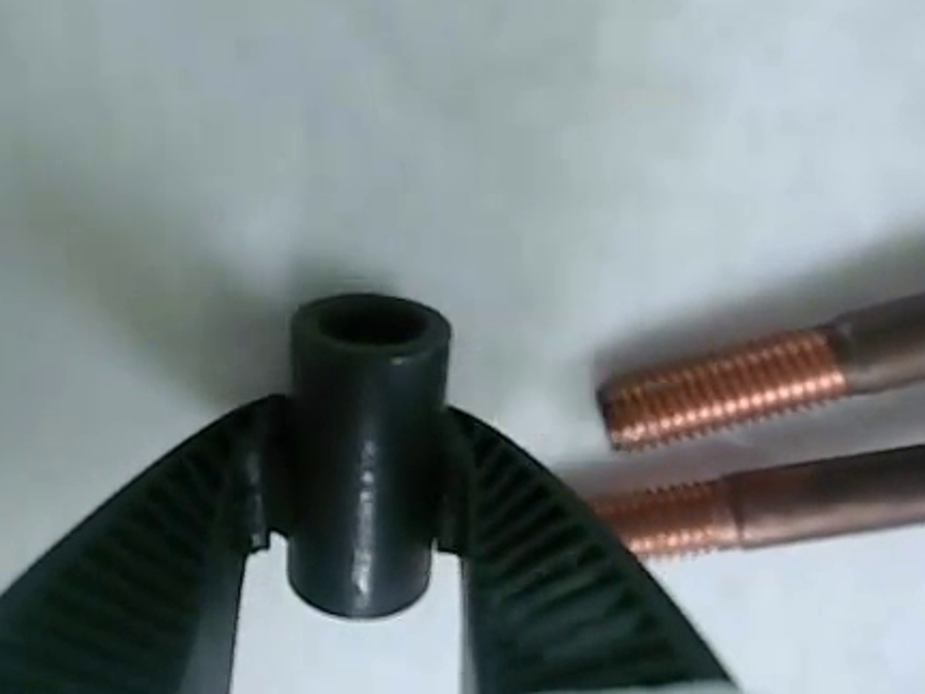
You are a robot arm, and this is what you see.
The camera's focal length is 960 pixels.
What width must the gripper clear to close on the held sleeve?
2 centimeters
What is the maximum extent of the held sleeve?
4 centimeters
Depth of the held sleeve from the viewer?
12 centimeters
